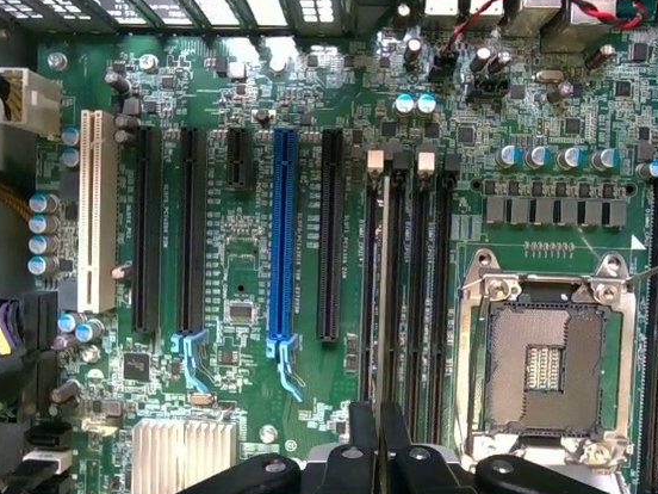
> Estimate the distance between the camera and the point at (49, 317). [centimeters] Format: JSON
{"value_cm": 21.2}
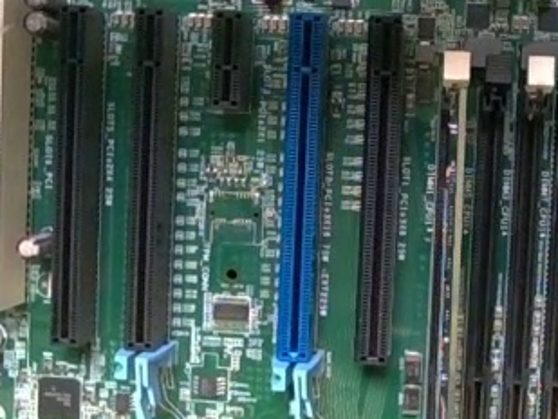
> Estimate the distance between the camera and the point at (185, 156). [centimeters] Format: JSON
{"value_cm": 20.0}
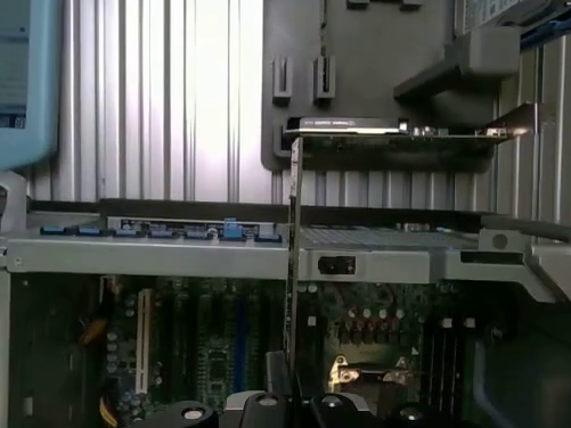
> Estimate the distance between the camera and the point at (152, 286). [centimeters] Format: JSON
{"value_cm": 38.1}
